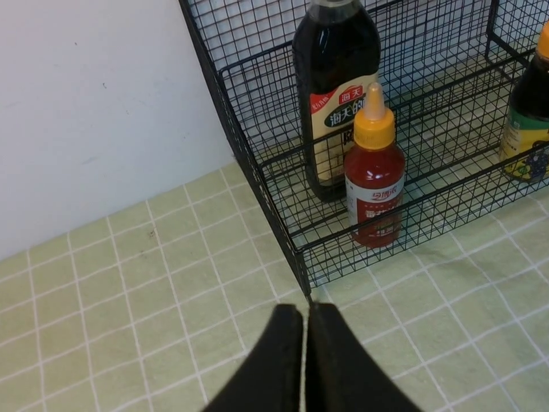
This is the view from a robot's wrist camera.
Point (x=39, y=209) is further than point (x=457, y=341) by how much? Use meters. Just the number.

0.118

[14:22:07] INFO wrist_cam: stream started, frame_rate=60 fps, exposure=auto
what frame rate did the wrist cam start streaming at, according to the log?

60 fps

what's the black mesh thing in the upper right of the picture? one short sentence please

it's a black wire basket or rack holding some bottles.

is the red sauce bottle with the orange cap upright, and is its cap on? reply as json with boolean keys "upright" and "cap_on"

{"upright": true, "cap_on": true}

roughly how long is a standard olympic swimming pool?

50 metres

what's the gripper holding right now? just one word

nothing

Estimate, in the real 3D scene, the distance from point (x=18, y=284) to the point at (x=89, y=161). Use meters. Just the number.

0.165

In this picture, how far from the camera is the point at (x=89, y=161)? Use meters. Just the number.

0.567

